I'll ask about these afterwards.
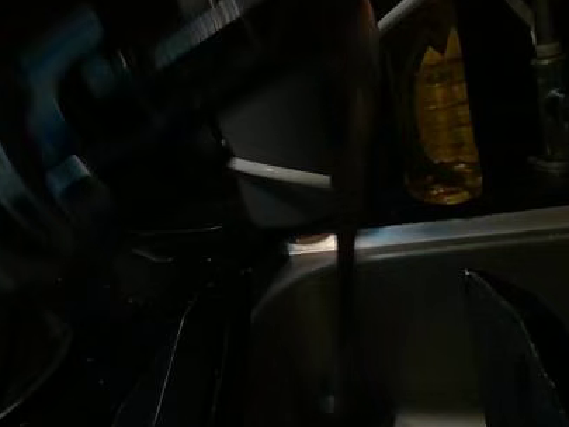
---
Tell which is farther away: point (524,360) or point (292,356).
point (292,356)
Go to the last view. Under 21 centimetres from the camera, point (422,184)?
no
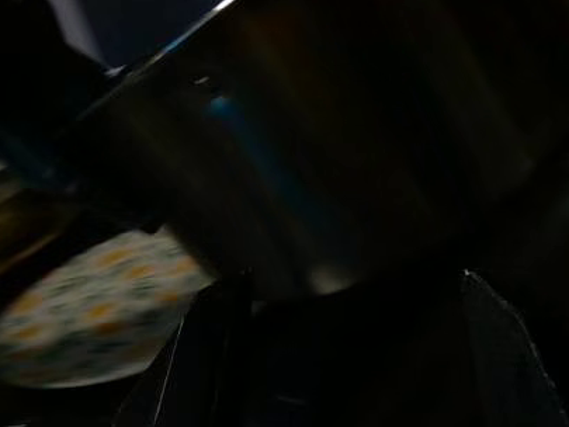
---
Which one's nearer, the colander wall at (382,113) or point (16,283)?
the colander wall at (382,113)
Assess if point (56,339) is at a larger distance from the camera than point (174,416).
yes
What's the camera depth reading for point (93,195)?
~18.6 centimetres
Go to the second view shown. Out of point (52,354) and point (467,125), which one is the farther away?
point (52,354)
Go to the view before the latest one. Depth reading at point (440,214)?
~48.2 centimetres
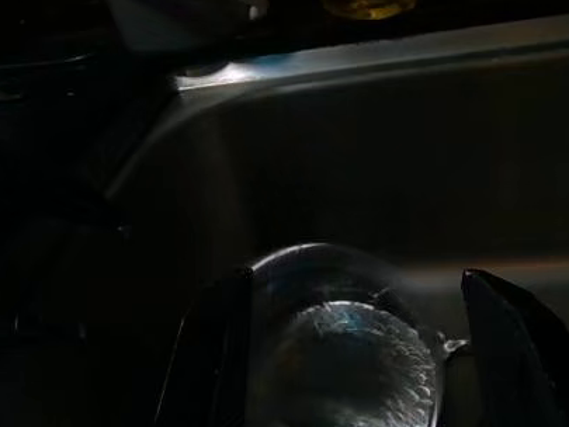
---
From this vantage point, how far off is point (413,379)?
~33.1 centimetres
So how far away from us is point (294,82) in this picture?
~38.3 centimetres
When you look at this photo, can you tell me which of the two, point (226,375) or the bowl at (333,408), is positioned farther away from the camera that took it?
the bowl at (333,408)
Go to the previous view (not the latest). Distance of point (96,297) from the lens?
~34.5 centimetres
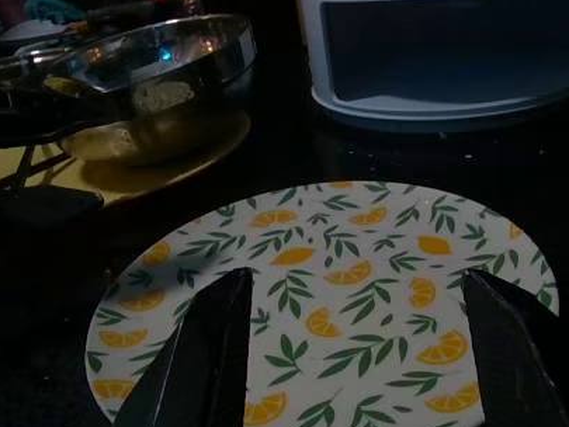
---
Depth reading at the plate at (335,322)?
~22.8 centimetres
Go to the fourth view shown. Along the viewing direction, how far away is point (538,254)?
~23.3 centimetres
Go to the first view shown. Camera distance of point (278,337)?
~46.7 centimetres
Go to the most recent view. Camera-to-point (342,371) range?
~20.1 centimetres
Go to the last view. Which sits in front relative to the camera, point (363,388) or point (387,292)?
point (363,388)
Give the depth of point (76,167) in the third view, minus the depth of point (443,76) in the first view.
-13.5 centimetres
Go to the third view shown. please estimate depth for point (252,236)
~43.8 centimetres
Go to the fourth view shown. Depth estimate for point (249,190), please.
~35.3 centimetres
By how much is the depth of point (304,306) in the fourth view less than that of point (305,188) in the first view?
25.5 centimetres
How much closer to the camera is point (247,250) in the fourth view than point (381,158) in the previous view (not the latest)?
10.7 centimetres
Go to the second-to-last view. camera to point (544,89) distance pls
~35.7 centimetres
